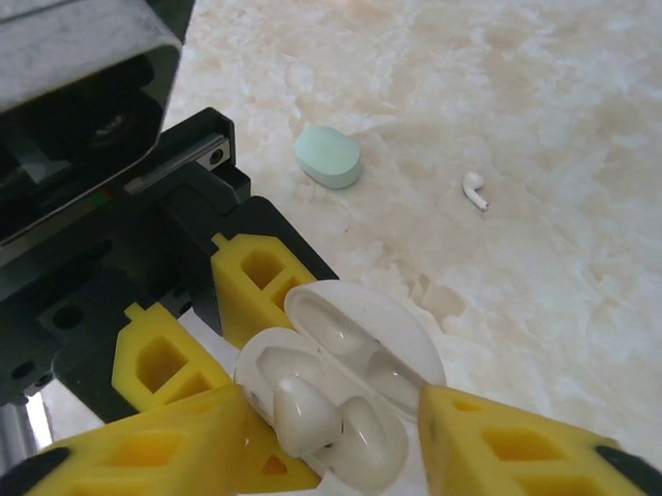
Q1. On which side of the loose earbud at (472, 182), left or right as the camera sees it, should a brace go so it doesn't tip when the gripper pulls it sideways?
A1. left

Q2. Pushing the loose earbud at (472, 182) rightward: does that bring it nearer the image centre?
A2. no

